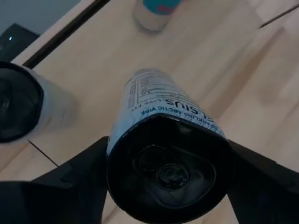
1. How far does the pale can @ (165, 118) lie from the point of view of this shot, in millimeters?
79 mm
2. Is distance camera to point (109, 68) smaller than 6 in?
No
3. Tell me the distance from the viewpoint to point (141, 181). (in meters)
0.086 m
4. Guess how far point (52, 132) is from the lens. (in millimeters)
280 mm
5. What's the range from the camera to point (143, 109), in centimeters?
8.9 cm
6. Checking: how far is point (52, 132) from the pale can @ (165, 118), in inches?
9.7 in
